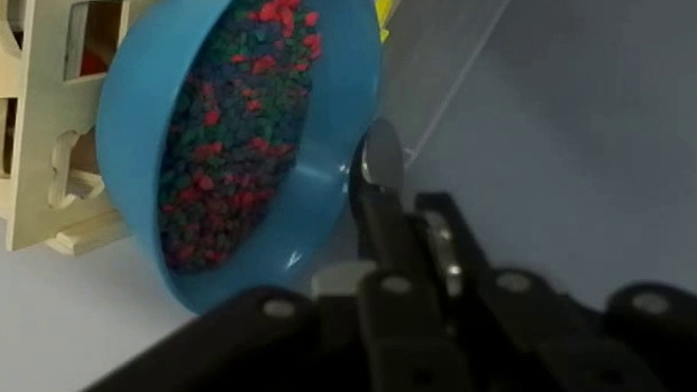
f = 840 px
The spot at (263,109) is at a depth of 0.392 meters.
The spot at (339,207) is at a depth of 0.452 meters.
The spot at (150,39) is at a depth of 0.336 meters.
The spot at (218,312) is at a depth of 0.121 meters.
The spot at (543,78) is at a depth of 0.944 meters.
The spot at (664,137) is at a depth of 0.899 meters.
